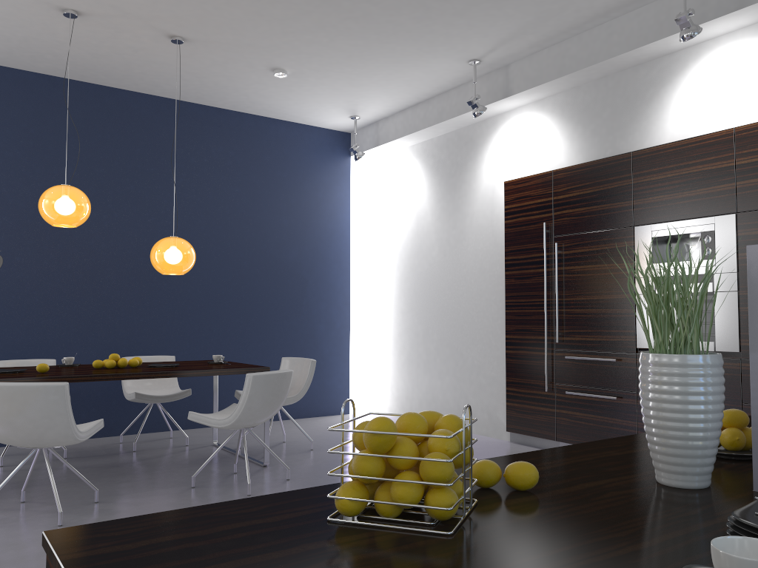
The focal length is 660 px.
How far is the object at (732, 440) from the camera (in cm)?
147.3
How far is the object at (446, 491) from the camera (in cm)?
104.7
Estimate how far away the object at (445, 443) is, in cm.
102.4
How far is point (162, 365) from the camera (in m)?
5.211
